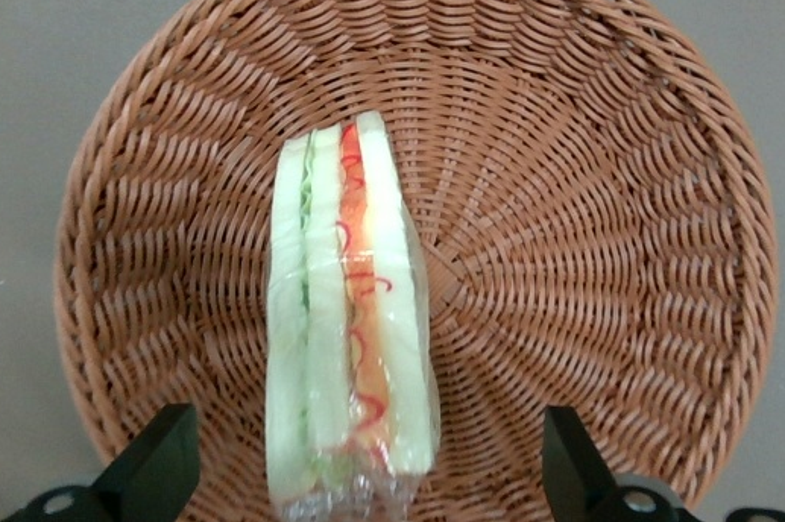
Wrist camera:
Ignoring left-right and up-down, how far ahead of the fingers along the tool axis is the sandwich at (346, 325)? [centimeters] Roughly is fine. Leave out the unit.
3
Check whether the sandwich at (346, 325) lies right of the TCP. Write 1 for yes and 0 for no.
0
